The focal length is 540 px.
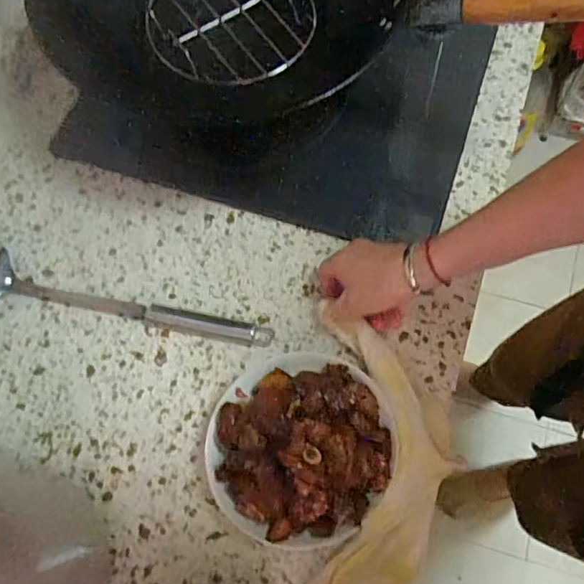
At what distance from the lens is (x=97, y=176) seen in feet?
2.08

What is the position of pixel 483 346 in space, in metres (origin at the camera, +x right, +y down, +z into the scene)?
(0.455, 0.131, 1.244)

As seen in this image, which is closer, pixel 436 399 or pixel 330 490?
pixel 330 490

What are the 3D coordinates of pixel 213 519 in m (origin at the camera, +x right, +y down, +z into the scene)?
(-0.070, 0.205, 0.490)

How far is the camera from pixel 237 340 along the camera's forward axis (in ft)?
1.80

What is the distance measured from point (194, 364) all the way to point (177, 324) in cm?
4.3

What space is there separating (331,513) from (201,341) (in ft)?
0.69

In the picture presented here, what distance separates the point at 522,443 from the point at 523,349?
55.4cm

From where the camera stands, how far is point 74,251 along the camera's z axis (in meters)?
0.60

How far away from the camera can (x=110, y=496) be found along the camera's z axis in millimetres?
502

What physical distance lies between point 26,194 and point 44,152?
0.06m

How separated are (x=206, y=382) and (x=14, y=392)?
0.604 feet

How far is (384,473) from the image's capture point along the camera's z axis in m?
0.45

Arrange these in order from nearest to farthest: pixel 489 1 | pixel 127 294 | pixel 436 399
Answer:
pixel 489 1 < pixel 436 399 < pixel 127 294

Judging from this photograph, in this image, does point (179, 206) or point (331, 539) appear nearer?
point (331, 539)

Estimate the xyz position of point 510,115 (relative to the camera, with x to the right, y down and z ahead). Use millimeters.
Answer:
(260, -209, 626)

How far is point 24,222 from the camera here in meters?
0.62

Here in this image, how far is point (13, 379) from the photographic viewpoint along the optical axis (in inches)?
21.75

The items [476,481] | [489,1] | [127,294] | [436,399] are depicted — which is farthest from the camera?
[476,481]

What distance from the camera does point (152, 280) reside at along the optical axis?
58.3 cm

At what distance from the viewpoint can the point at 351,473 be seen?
1.435 feet

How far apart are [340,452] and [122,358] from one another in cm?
24.4

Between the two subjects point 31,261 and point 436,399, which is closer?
point 436,399
